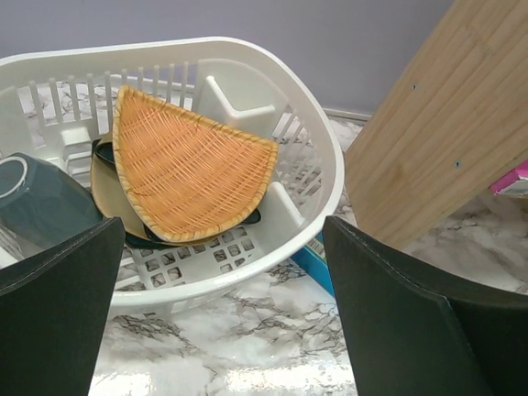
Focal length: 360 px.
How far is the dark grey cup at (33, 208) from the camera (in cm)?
34.6
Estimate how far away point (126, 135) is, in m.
0.447
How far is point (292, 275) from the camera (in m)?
0.501
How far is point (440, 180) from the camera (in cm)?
41.8
